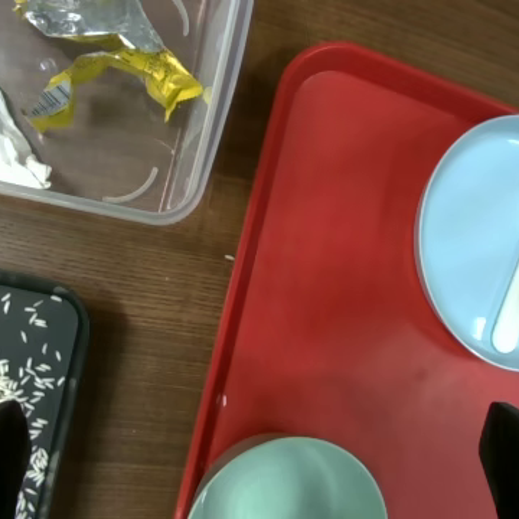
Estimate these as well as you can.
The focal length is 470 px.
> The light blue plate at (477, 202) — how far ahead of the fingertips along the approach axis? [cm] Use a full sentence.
The along-axis distance from the fingertips to the light blue plate at (477, 202) works out to 26 centimetres.
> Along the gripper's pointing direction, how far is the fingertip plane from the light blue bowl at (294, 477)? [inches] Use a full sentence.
In the pointing direction, the distance still to close between the jaws and the light blue bowl at (294, 477) is 5 inches.
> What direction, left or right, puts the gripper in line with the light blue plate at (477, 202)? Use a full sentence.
To line up with the light blue plate at (477, 202), the gripper must shift right.
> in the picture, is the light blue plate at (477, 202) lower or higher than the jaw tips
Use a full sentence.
In the picture, the light blue plate at (477, 202) appears higher than the jaw tips.
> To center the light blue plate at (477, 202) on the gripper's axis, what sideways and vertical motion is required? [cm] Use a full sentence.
The alignment correction needed for the light blue plate at (477, 202) in the tool frame is 16 centimetres to the right and 4 centimetres down.
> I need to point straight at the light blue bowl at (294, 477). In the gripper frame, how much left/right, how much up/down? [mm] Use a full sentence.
To line the gripper up with the light blue bowl at (294, 477) in its own frame, it should move 23 millimetres to the right and 181 millimetres down.
